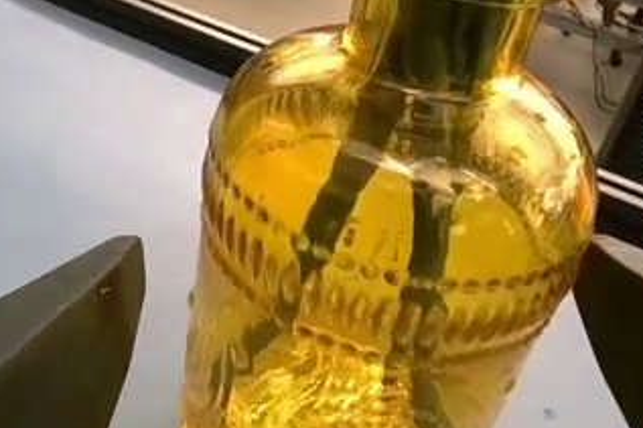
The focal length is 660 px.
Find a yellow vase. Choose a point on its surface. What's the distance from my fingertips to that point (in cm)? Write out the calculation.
Where the fingertips would meet: pixel (376, 270), depth ≈ 10.9 cm
Yellow vase: pixel (400, 171), depth ≈ 8.8 cm
Forward = object depth - fingertip depth = 8.8 - 10.9 = -2.1 cm
Right of the fingertips ≈ 0.1 cm
Down from the fingertips ≈ -1.7 cm
Total distance = √(forward² + right² + down²) = √((-2.1)² + 0.1² + (-1.7)²) = 2.7 cm
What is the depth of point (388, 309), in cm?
9.2
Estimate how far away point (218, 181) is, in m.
0.099
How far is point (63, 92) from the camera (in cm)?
28.2
